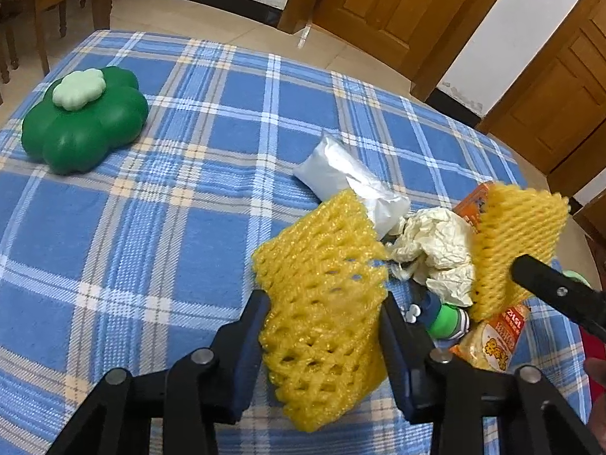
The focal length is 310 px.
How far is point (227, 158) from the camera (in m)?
0.187
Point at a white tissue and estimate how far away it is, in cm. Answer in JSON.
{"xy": [435, 240], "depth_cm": 16.3}
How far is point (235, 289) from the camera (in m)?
0.145
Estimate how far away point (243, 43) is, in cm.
132.4
